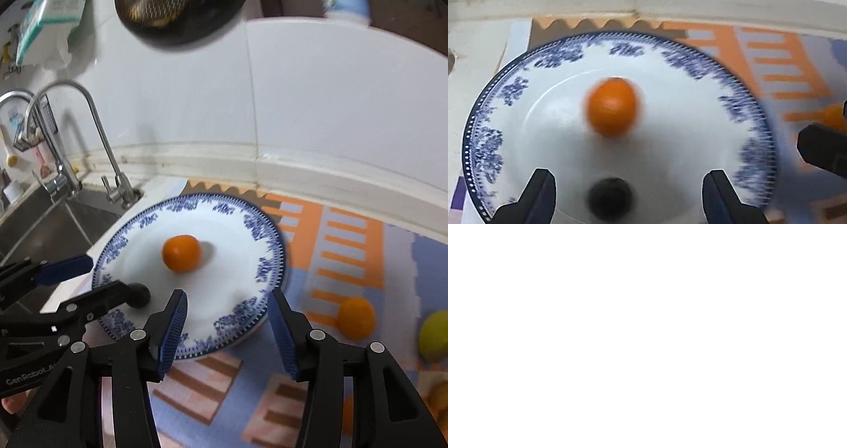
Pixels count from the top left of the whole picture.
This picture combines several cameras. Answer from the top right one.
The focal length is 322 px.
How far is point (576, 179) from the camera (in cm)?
19.4
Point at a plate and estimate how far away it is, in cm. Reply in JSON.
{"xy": [758, 157], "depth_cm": 20.4}
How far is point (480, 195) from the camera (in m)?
0.168
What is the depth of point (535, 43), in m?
0.289
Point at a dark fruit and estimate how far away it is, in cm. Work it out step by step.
Location: (610, 198)
Edges: (595, 216), (625, 181)
Size in the image = sqrt((625 - 595)^2 + (216 - 181)^2) = 46 px
Physical size ≈ 2.6 cm
Depth = focal length * physical size / size in the image = 322 * 2.6 / 46 = 18.2 cm
